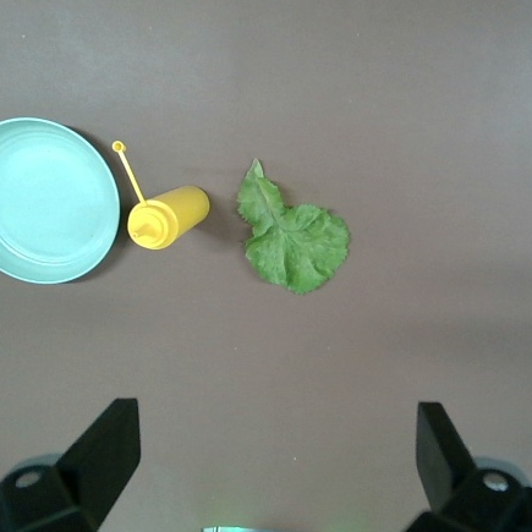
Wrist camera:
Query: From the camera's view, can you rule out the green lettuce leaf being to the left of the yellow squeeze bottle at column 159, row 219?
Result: Yes
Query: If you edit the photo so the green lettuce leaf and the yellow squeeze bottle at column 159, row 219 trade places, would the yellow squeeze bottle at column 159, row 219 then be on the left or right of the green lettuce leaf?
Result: Right
